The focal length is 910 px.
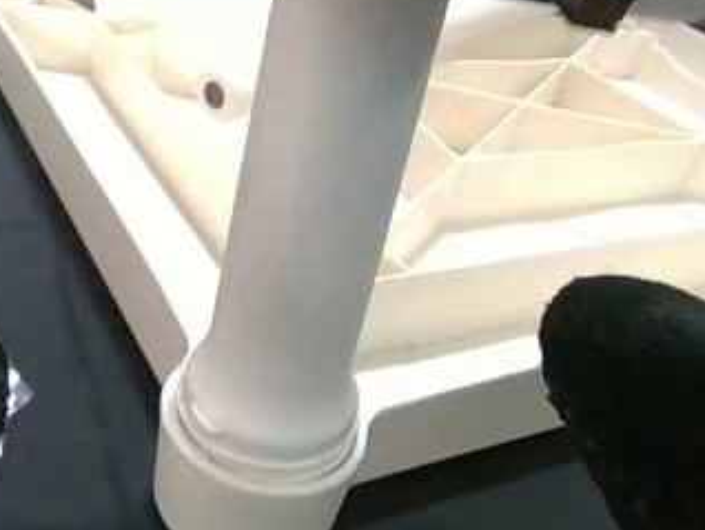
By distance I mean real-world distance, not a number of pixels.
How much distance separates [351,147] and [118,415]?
0.145 metres

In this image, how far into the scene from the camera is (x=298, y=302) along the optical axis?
0.648ft

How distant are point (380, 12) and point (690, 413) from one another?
98 mm

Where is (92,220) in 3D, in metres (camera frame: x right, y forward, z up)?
(-0.099, 0.334, 0.017)

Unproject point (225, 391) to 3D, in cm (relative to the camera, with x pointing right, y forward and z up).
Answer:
(-3.1, 21.8, -3.1)

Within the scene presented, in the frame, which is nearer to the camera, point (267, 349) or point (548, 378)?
point (548, 378)

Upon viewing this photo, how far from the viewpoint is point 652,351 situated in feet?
0.286

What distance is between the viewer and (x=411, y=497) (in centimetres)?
28.3

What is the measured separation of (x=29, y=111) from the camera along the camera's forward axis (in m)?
0.389

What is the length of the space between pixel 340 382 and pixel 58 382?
11.1cm

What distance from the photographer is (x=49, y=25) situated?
1.460ft

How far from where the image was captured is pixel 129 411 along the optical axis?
282 millimetres

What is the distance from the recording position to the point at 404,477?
0.289 m

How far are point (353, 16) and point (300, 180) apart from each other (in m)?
0.036

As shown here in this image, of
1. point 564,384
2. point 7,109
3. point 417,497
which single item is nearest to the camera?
point 564,384

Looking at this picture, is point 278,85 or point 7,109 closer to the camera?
point 278,85

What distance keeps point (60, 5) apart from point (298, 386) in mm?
332

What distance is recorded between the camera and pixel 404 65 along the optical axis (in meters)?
0.168

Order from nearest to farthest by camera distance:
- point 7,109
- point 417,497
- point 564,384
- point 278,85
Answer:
point 564,384, point 278,85, point 417,497, point 7,109

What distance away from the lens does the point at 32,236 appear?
346 millimetres

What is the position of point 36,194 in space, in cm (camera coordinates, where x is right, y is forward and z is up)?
(-13.5, 37.0, 3.0)

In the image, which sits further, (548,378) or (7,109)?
(7,109)

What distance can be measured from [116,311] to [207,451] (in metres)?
0.113
